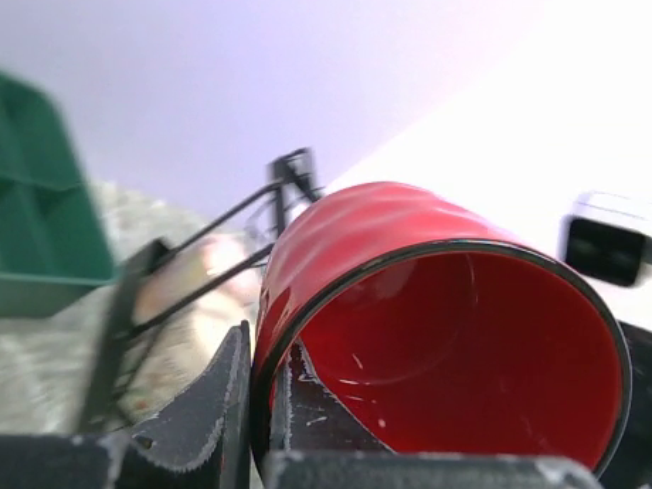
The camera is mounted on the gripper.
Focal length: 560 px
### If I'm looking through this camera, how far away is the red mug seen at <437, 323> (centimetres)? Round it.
19 centimetres

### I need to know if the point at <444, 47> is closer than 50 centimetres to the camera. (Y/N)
N

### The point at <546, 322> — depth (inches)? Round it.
6 inches

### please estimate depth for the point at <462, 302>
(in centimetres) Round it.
19 centimetres

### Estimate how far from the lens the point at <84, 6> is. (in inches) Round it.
21 inches

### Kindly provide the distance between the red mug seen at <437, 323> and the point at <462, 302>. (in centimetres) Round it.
1 centimetre

